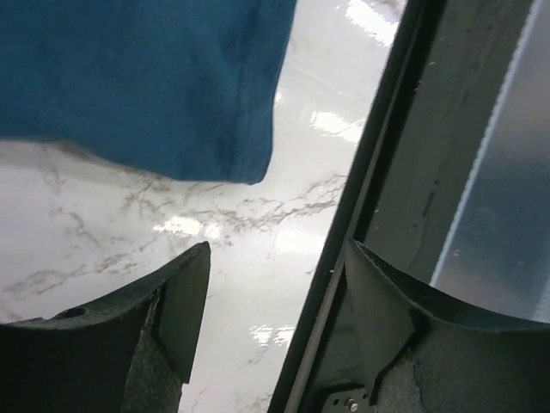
**Question:** Along the gripper's forward direction, how far do the fingertips have left to the blue cloth at (159, 86) (m)?
**Answer:** 0.060 m.

**Question:** Work out how far left or right the blue cloth at (159, 86) is from the claw. I need it in m.
**Answer:** 0.054 m left.

